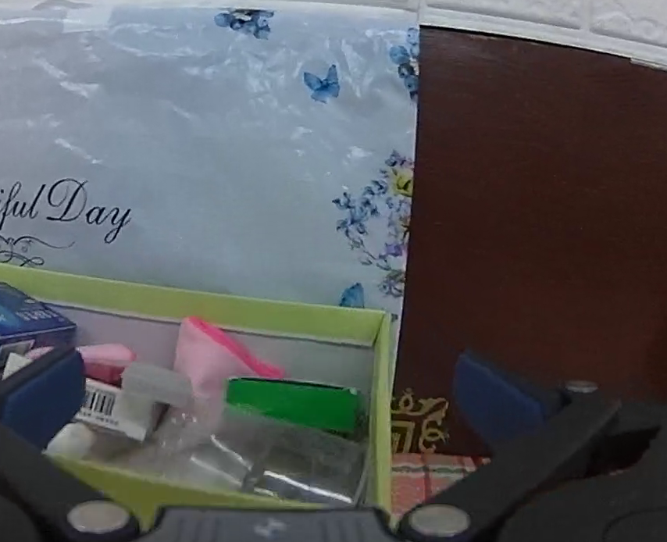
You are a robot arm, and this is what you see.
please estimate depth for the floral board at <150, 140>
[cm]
I'd say 30.5 cm.
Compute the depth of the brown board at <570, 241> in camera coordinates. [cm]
Approximately 30.9 cm.
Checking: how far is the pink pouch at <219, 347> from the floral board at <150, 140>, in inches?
~4.7 in
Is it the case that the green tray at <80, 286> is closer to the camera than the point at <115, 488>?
no
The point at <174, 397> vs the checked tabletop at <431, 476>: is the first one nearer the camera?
yes
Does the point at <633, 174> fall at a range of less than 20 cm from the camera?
no
